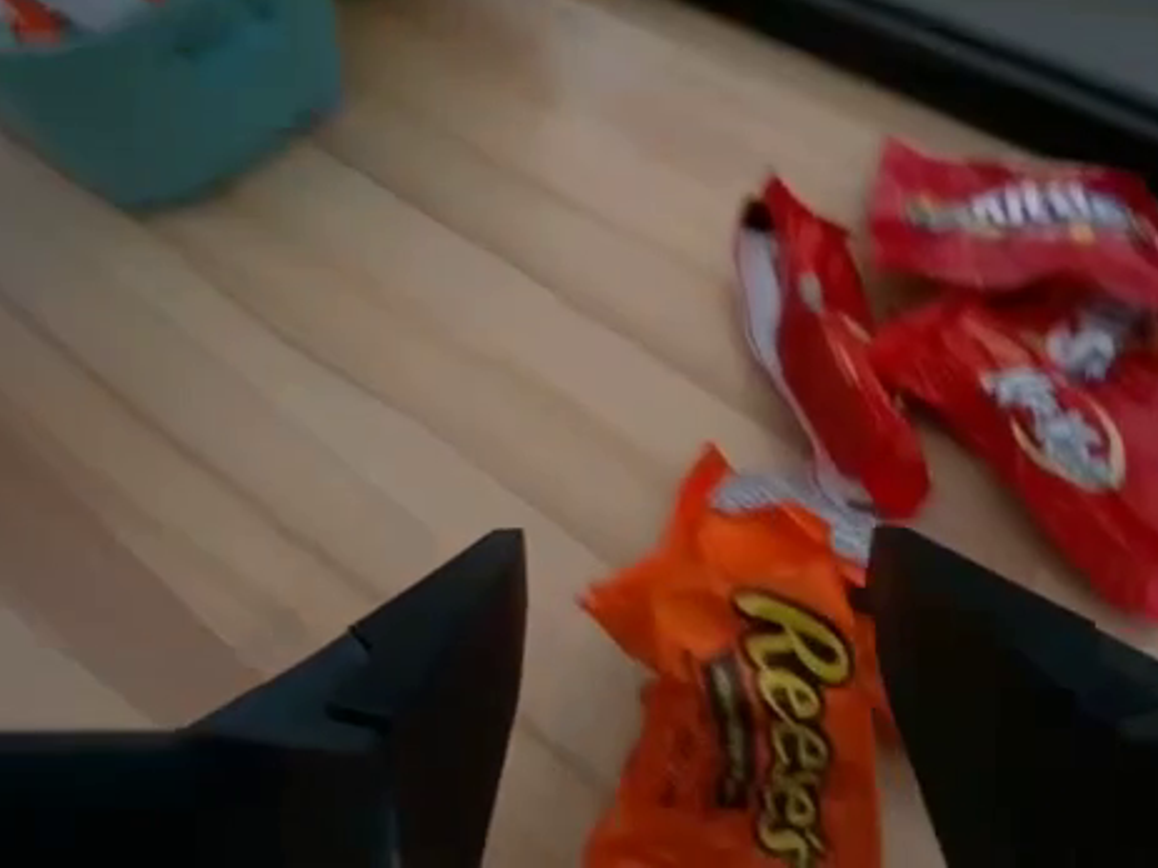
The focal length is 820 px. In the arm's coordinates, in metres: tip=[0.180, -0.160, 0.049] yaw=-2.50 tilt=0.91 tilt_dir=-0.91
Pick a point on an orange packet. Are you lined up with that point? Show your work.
Orange packet: at (759, 694)
Spot straight below the gripper: (675, 621)
Offset right in the image ≈ 0.013 m
Offset up in the image ≈ -0.011 m
Image right, in the arm's axes = (cos(yaw), sin(yaw)) = (cos(-2.50), sin(-2.50)) = (-0.801, -0.598)
Image up, in the arm's axes = (-sin(yaw), cos(yaw)) = (0.598, -0.801)
Move = offset right * image right + offset up * image up = 0.013 * (-0.801, -0.598) + (-0.011) * (0.598, -0.801) = (-0.017, 0.001) m
New position = tip + move = (0.180, -0.160) + (-0.017, 0.001) = (0.163, -0.159) m
Distance to move = sqrt((-0.017)^2 + 0.001^2) = 0.017 m
Lined up (within 0.02 m)? 0.017 < 0.02, so yes
